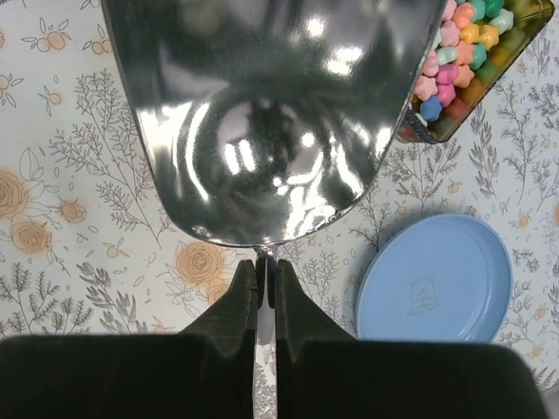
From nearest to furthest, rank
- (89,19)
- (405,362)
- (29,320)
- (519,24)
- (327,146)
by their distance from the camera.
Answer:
(405,362), (327,146), (89,19), (29,320), (519,24)

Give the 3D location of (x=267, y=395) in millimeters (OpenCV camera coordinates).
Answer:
(-13, 200, 393)

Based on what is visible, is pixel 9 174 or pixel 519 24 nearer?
pixel 9 174

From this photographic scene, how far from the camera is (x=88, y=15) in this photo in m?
0.286

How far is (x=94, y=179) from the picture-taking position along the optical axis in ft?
1.009

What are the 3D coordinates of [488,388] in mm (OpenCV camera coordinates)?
(18, 15, 31)

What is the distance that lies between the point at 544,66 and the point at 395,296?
30.3cm

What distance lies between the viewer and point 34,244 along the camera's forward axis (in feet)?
0.993

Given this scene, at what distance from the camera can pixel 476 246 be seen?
42.7 centimetres

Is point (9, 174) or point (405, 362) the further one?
point (9, 174)

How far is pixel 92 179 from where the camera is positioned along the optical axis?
30.7 cm

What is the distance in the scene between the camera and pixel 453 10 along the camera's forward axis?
1.171 ft

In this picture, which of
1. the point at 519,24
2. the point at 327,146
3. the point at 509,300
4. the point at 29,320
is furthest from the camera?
the point at 509,300

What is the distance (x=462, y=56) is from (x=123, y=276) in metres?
0.379

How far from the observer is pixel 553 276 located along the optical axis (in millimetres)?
484

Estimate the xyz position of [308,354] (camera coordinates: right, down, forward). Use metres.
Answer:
(0.003, 0.015, 0.037)

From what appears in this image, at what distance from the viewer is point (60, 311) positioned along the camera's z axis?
1.042ft

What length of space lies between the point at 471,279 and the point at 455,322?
54 millimetres

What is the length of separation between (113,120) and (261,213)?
245 mm

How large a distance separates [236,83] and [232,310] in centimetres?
5.6

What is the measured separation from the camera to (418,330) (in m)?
0.429

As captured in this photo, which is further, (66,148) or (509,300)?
(509,300)
